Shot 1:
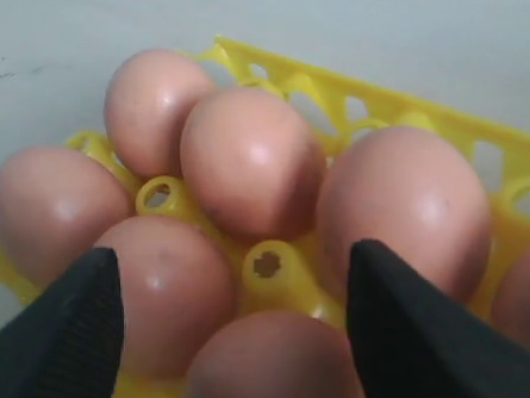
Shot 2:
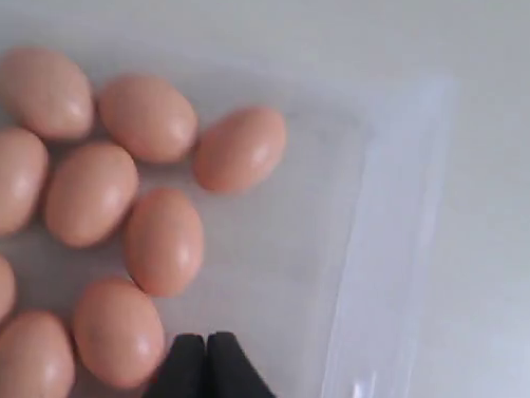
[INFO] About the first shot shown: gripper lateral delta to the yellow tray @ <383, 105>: Right: 5.2 cm
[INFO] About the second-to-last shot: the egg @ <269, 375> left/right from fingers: Right: 0.7 cm
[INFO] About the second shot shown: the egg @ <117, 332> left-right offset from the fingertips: Left: 3.7 cm
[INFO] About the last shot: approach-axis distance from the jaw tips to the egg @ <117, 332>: 10.5 cm
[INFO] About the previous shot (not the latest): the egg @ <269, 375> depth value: 11.4 cm
